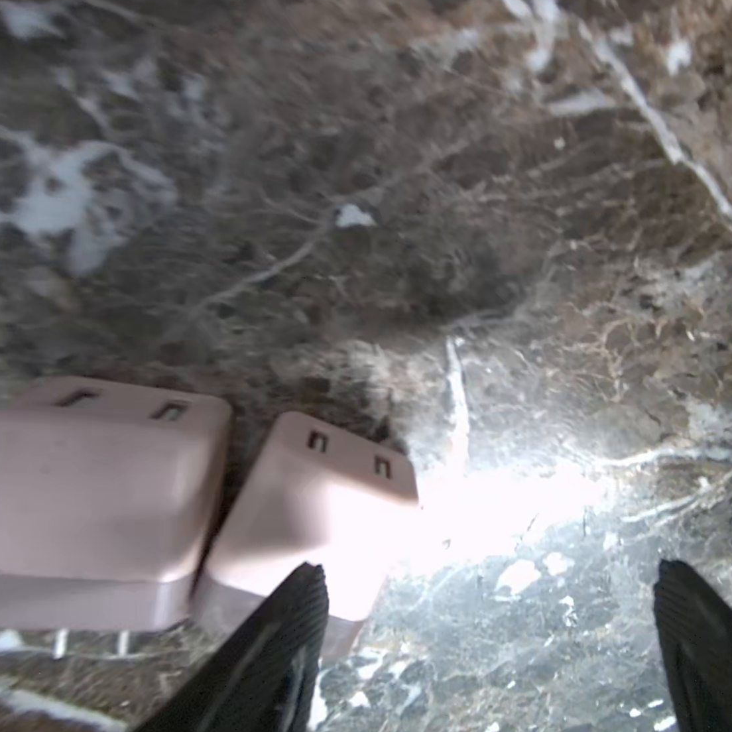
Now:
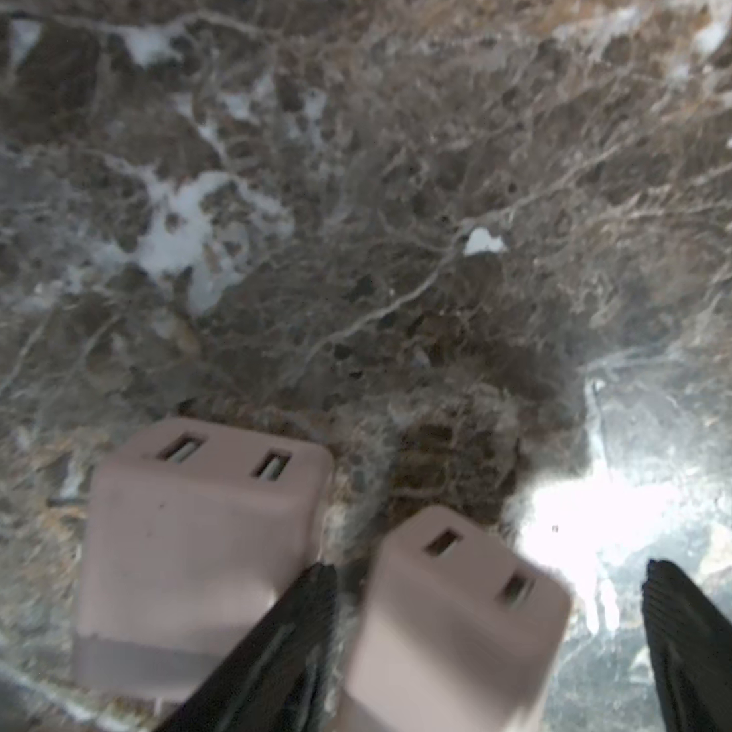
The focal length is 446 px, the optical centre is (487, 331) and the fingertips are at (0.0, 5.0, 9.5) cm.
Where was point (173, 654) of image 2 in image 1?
[77, 583]
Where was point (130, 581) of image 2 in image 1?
[32, 516]
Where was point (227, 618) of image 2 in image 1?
[133, 546]
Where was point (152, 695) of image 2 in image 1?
[55, 626]
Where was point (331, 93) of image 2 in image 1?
[211, 78]
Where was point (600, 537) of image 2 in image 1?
[465, 473]
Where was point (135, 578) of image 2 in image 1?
[37, 514]
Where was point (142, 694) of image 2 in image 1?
[44, 625]
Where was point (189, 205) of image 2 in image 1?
[70, 170]
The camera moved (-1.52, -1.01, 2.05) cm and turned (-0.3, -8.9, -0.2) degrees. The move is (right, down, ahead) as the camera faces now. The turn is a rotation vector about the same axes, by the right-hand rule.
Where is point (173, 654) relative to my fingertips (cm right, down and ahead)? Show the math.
Same point in image 1: (77, 583)
Lens distortion: small
With the camera's turn undone = (77, 583) rotated by (0.3, 8.9, 0.2) degrees = (190, 550)
Shift in y = 550 - 654 = -104 px
Pixels from centre = 550 - 331 = 219 px
Depth = (focal length * move down - pixels from centre * move ahead) / shift = (446 * (-1.01) - 219 * 2.05) / (-104) = (-450.46 - 448.95) / (-104) = -899.41 / (-104) = 8.6 cm
Right of the camera ≈ -6.1 cm
Down from the camera ≈ 5.9 cm
Offset = (right, down, depth) - fingertips = (-6.1, 5.9, 8.6) - (0.0, 5.0, 9.5) = (-6.1, 0.9, -0.9) cm
Would the fingertips close on that exact spot? no
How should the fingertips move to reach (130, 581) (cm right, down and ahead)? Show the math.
Same point in image 1: (32, 516)
Lens distortion: small
With the camera's turn undone = (32, 516) rotated by (0.3, 8.9, 0.2) degrees = (155, 489)
Shift in y = 489 - 581 = -92 px
Pixels from centre = 489 - 331 = 158 px
Depth = (focal length * move down - pixels from centre * move ahead) / shift = (446 * (-1.01) - 158 * 2.05) / (-92) = (-450.46 - 323.9) / (-92) = -774.36 / (-92) = 8.4 cm
Right of the camera ≈ -6.7 cm
Down from the camera ≈ 4.4 cm
Offset = (right, down, depth) - fingertips = (-6.7, 4.4, 8.4) - (0.0, 5.0, 9.5) = (-6.7, -0.6, -1.1) cm
Would the fingertips close on that exact spot? no
